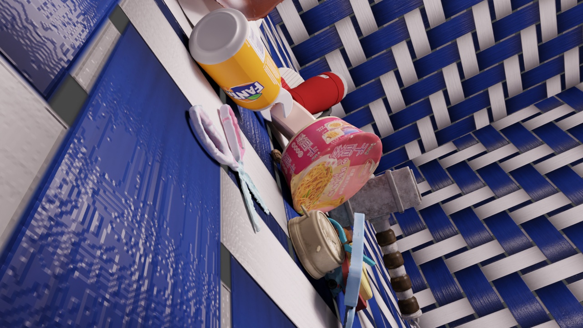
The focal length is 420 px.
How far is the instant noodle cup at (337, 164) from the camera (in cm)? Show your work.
Opposite edges: (279, 162), (379, 162)
Actual size across the view: about 16.6 cm
Size in pixels = 379 - 279 = 100 px
Distance = focal length * actual size / size in pixels = 420 * 16.6 / 100 = 69.7 cm
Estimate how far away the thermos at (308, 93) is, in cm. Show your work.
Opposite edges: (281, 86), (347, 93)
Actual size across the view: about 15.5 cm
Size in pixels = sqrt((347 - 281)^2 + (93 - 86)^2) = 66 px
Distance = focal length * actual size / size in pixels = 420 * 15.5 / 66 = 98.6 cm
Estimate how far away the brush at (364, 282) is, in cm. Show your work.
Opposite edges: (346, 252), (358, 311)
Actual size across the view: about 12.0 cm
Size in pixels = sqrt((358 - 346)^2 + (311 - 252)^2) = 60 px
Distance = focal length * actual size / size in pixels = 420 * 12.0 / 60 = 84.0 cm
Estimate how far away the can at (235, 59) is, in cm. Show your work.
Opposite edges: (201, 18), (277, 100)
Actual size across the view: about 14.8 cm
Size in pixels = sqrt((277 - 201)^2 + (100 - 18)^2) = 112 px
Distance = focal length * actual size / size in pixels = 420 * 14.8 / 112 = 55.5 cm
